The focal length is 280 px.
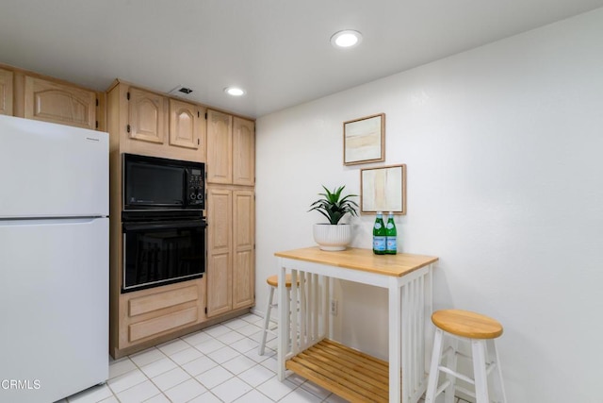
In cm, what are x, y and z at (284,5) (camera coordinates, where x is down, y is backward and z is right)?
(-98, -137, -9)

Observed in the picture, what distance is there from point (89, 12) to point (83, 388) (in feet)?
7.43

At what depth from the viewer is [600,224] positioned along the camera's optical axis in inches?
54.8

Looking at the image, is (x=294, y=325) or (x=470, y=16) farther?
(x=294, y=325)

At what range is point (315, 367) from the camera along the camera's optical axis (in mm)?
1926

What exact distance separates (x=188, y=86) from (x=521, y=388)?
122 inches

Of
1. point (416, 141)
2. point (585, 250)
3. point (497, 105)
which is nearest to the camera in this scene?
point (585, 250)

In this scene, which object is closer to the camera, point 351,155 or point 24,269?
point 24,269

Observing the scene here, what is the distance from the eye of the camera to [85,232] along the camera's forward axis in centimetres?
185

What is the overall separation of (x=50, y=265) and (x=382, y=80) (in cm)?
262

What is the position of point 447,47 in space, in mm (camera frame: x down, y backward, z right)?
(-978, -1753, 927)

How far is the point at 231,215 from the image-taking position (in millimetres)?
2953

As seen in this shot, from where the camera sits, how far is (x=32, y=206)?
1656 millimetres

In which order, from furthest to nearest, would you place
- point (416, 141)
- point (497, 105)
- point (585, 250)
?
1. point (416, 141)
2. point (497, 105)
3. point (585, 250)

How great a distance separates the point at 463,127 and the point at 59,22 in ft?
8.01

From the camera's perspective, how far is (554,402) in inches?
58.4

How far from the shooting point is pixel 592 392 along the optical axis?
140cm

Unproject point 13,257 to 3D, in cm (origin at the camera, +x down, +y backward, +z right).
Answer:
(32, -159, -166)

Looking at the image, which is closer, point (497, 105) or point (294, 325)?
point (497, 105)

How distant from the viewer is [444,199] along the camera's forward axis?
188 cm

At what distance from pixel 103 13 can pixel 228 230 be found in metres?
1.99

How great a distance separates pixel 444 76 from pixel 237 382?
8.46 ft

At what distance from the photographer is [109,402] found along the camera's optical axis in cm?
175
